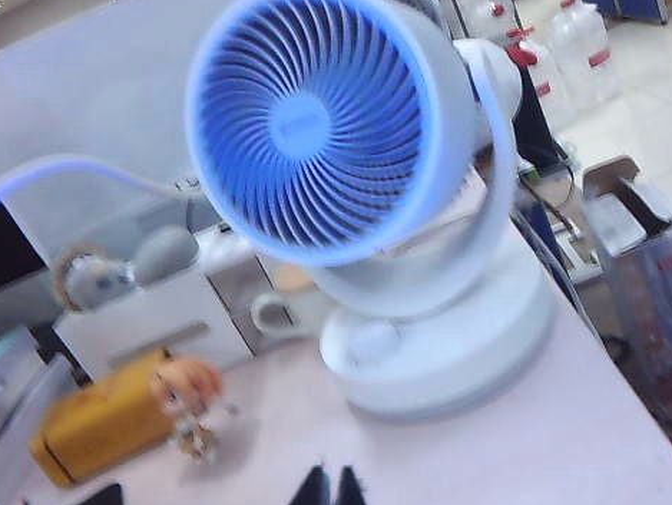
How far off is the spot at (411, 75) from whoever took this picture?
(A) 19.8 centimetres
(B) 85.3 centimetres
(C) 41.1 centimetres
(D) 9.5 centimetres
(C)
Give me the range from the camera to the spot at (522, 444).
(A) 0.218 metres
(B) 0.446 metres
(B)
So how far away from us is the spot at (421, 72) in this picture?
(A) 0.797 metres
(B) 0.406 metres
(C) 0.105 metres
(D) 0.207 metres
(B)
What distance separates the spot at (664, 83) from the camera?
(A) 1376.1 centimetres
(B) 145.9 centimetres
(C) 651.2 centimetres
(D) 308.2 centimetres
(D)
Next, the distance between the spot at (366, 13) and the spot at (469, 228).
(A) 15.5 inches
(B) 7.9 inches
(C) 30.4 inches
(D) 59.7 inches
(B)
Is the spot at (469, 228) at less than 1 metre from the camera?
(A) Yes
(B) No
(A)
